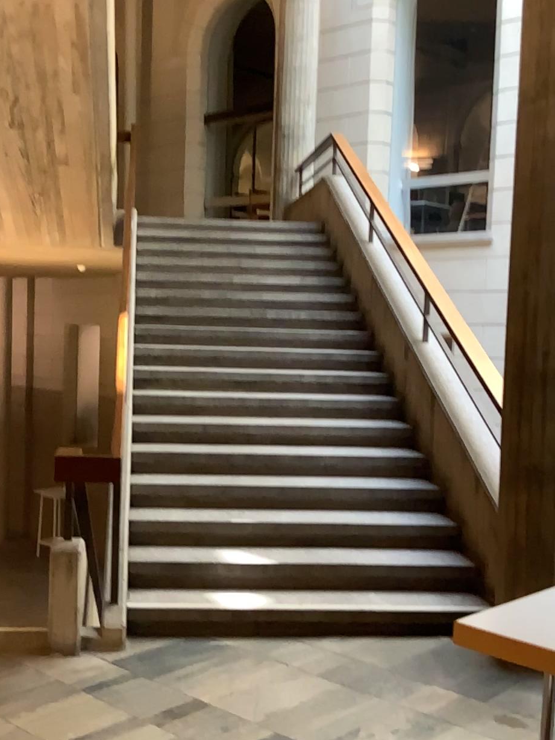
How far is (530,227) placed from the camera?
4.56m

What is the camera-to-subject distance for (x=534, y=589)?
4675 millimetres

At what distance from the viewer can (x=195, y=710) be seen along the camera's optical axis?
3876 millimetres

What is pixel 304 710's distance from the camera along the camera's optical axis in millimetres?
3933

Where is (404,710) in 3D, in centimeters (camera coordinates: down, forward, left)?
(140, 398, -52)

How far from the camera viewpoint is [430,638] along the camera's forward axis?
4875mm

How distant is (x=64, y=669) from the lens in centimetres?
426

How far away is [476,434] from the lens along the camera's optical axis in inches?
187

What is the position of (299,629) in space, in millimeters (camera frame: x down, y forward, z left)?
(1331, 4931, -113)

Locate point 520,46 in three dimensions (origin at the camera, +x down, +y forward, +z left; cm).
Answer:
(-153, 462, -115)

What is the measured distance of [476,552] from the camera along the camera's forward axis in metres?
4.91

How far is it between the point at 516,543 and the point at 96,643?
82.2 inches

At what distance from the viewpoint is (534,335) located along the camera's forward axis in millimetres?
4547
